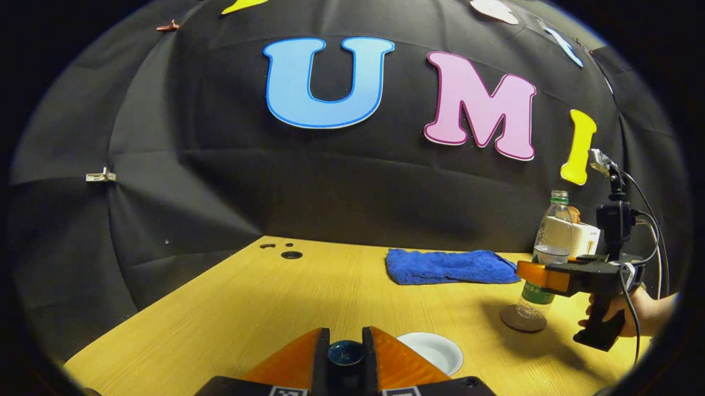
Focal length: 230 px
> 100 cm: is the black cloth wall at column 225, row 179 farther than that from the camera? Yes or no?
No
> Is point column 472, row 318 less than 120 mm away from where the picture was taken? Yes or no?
No
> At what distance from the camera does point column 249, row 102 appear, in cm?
51.9
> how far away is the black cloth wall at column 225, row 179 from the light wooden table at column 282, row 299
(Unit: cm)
43.5
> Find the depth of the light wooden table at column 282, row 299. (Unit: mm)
335
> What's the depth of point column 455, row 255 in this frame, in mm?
524
